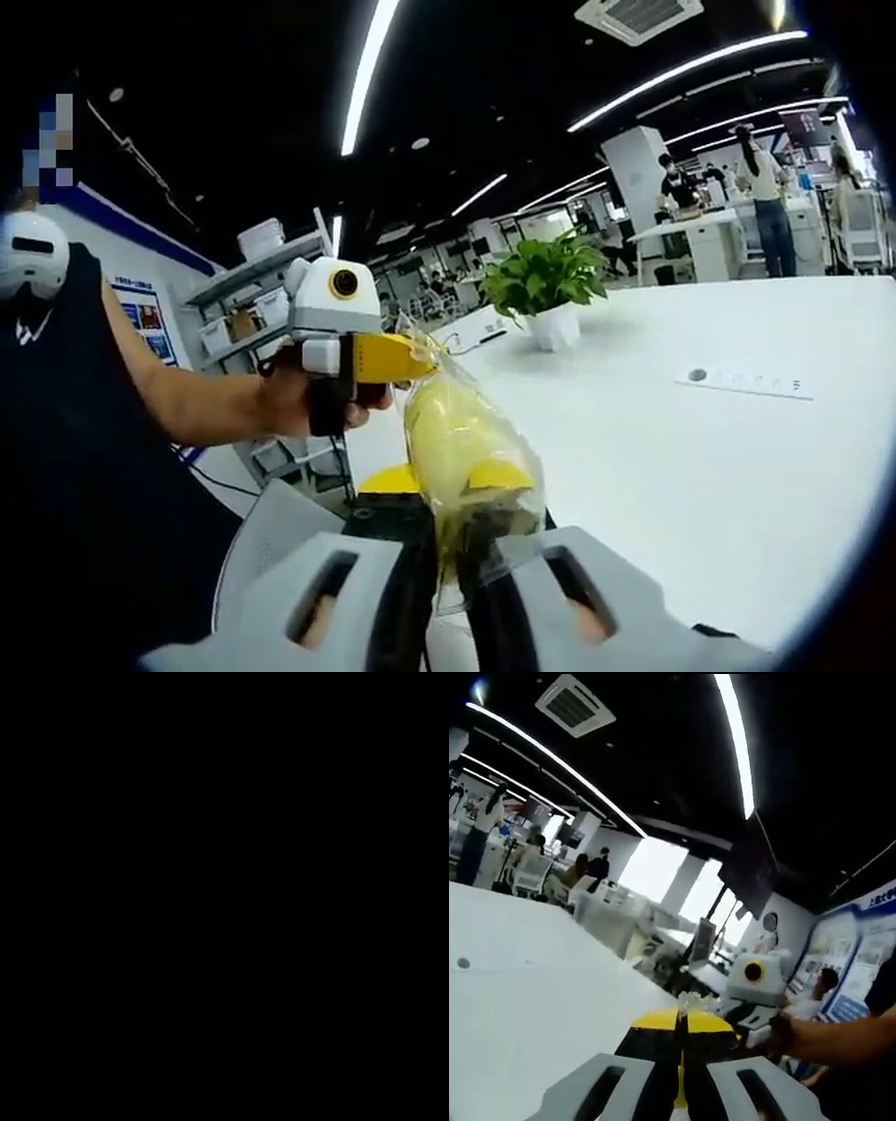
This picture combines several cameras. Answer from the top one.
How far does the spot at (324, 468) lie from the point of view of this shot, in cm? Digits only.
123
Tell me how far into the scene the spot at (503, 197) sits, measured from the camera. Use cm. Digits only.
532
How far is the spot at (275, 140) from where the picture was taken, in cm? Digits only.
193
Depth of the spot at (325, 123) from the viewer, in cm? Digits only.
205
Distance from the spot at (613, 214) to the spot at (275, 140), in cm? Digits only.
559
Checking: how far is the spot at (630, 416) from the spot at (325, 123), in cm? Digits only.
301
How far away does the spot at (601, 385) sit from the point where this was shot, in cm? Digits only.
54
